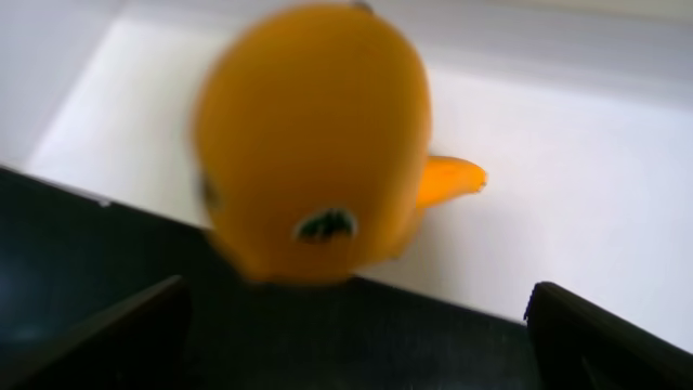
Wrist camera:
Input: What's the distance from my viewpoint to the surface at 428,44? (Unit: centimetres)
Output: 22.9
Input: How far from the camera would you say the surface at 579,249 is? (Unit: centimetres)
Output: 17.6
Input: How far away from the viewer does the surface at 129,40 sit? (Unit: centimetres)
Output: 27.0
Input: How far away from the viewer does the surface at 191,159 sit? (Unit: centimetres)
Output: 22.6
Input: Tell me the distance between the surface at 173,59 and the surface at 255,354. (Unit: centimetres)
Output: 22.1
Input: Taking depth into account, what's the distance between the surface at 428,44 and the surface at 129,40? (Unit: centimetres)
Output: 22.6
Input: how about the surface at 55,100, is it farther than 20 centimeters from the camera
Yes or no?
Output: yes
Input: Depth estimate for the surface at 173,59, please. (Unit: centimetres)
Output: 25.8
